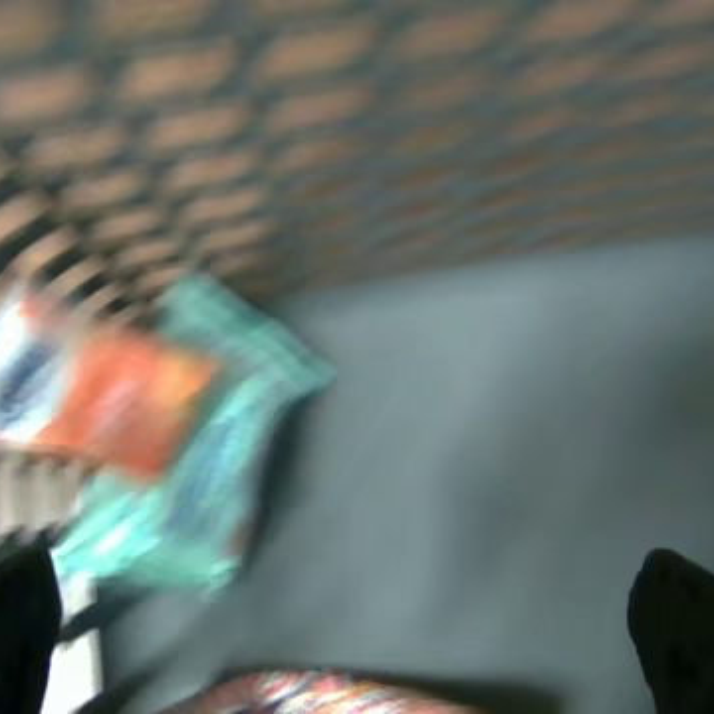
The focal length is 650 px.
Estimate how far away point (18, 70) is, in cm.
15.3
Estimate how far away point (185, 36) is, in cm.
15.4
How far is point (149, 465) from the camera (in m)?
0.24
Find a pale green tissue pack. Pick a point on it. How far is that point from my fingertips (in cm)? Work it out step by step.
Where the fingertips would meet: pixel (335, 586), depth ~ 9.5 cm
Pale green tissue pack: pixel (153, 536), depth ~ 24.9 cm
Forward = object depth - fingertip depth = 24.9 - 9.5 = 15.4 cm
Right of the fingertips ~ -7.2 cm
Down from the fingertips ~ 3.5 cm
Straight-line distance = sqrt(forward**2 + right**2 + down**2) = sqrt(15.4**2 + (-7.2)**2 + 3.5**2) = 17.4 cm
